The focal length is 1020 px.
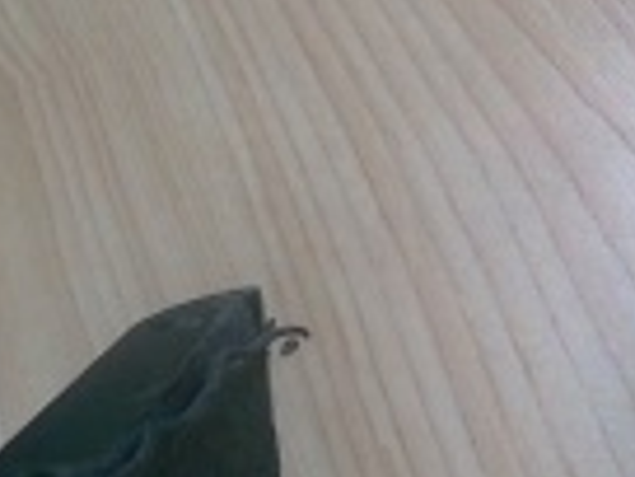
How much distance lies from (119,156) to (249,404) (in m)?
0.158

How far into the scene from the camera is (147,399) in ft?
0.263

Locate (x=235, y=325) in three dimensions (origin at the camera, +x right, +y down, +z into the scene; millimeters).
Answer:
(-7, 8, 95)

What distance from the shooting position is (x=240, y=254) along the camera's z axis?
219 millimetres

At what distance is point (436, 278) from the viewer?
202 millimetres

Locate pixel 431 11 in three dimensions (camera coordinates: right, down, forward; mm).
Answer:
(27, -52, 238)

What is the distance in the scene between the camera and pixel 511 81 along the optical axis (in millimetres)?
221

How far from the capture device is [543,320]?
19.0cm

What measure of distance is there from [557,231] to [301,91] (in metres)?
0.070

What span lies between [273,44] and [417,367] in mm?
92

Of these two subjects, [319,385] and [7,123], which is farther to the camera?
[7,123]

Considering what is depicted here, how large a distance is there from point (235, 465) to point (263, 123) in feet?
0.499

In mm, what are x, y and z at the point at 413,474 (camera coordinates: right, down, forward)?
(17, 43, 183)

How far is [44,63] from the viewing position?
265 mm

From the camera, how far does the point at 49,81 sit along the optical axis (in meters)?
0.260

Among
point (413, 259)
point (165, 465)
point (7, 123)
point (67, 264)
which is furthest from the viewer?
point (7, 123)

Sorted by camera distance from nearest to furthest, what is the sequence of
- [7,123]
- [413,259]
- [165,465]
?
1. [165,465]
2. [413,259]
3. [7,123]

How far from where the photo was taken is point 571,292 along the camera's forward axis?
191mm

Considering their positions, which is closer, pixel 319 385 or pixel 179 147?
pixel 319 385

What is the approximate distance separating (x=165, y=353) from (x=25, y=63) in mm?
193

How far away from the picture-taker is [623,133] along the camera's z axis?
205 millimetres

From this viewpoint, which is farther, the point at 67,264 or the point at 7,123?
the point at 7,123

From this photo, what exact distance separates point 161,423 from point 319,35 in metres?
0.177
